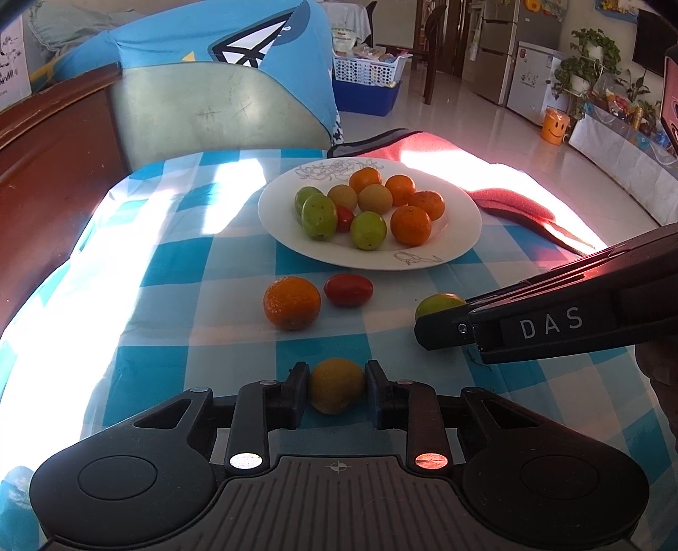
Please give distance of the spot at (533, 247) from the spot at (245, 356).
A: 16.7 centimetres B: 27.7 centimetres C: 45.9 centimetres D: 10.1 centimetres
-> B
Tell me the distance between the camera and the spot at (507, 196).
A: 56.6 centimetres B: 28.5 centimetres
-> B
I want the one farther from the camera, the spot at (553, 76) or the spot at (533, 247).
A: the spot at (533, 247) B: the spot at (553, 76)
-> B
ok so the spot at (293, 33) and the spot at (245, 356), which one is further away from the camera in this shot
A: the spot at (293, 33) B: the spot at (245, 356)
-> A
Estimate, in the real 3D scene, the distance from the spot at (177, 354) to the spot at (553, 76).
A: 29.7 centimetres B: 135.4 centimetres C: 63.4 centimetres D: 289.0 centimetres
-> D
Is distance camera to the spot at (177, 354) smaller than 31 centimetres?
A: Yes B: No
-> A
